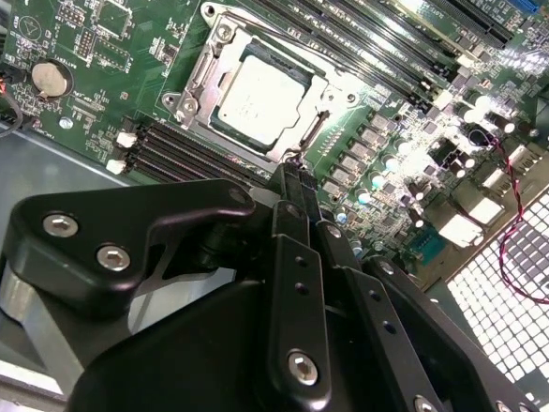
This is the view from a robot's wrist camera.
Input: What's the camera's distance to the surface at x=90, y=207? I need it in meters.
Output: 0.078 meters.
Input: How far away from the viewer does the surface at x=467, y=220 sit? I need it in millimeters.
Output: 232 millimeters.
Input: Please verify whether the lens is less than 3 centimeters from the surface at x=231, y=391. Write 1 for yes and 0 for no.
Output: 0
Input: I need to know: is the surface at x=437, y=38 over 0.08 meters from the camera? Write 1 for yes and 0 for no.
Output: 1
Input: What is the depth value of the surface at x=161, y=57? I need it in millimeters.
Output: 211 millimeters.
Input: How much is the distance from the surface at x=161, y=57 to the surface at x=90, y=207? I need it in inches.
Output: 6.3 inches.
